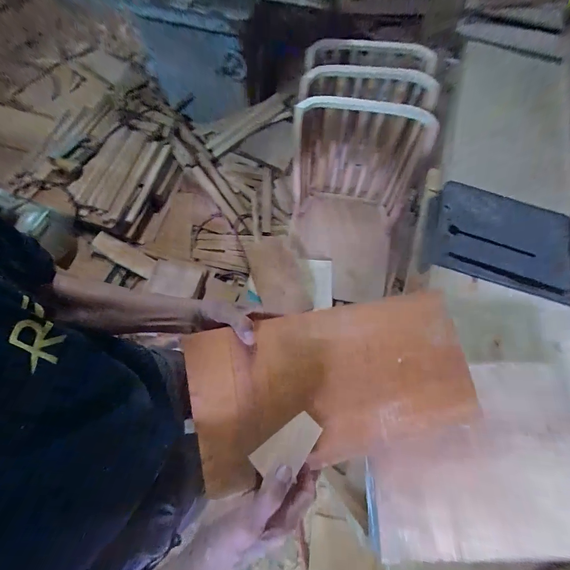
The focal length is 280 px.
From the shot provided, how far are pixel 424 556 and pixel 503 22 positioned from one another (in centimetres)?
154.8

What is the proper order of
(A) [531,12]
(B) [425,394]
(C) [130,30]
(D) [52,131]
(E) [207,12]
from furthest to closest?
(C) [130,30]
(D) [52,131]
(A) [531,12]
(E) [207,12]
(B) [425,394]

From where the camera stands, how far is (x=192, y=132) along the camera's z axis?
1482 millimetres

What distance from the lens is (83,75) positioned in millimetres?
1725

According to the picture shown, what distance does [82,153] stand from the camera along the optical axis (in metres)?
1.311

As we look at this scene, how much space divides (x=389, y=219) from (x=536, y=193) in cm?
88.6

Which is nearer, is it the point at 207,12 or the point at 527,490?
the point at 527,490

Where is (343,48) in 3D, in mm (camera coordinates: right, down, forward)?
(210, -852, 1002)

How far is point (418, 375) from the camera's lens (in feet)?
1.348

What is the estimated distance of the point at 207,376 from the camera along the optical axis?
378 millimetres

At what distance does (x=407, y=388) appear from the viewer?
1.328ft

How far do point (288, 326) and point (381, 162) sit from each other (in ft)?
3.968

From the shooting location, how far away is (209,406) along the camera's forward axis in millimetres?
368

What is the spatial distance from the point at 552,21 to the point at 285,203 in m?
1.182

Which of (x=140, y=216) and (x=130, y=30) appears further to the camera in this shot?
(x=130, y=30)

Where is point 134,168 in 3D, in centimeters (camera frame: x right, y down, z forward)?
(-73.4, -57.2, 136.3)

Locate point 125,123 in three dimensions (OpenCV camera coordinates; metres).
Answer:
(-0.800, -0.809, 1.399)

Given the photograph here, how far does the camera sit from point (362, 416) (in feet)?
1.259

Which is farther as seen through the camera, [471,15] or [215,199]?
[215,199]

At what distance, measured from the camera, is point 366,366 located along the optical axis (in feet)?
1.324

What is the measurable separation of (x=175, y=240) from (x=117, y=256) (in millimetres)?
286

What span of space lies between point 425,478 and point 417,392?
158 mm

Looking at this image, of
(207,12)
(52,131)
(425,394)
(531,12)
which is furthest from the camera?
(52,131)
